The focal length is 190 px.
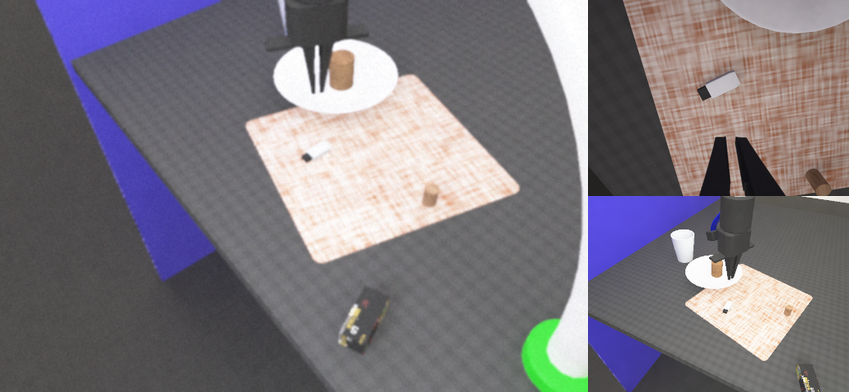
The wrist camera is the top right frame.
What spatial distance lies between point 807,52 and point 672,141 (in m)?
0.193

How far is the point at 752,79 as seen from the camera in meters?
0.220

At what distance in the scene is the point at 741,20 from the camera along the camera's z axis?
19.9 centimetres

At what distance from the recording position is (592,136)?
0.241 metres

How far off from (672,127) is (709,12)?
14.0 cm

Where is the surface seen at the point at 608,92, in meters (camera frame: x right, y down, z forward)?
(-0.129, -0.007, 0.223)

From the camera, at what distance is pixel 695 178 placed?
0.866 feet

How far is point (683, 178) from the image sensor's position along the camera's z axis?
0.263m

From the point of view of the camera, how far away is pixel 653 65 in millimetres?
212

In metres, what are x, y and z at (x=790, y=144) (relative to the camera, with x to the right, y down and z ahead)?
(0.095, 0.061, 0.250)

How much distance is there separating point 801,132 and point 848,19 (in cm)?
13.7

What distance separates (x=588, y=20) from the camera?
0.646 ft

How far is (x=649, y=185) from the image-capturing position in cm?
26.8

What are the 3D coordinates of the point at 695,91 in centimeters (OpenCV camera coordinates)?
(-2.8, -0.8, 22.3)

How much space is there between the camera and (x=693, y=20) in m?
0.198

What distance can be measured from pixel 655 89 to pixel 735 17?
0.395 ft

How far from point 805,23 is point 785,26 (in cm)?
2.0

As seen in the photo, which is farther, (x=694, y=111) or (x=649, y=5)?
(x=694, y=111)

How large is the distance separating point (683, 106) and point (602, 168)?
5.74 inches
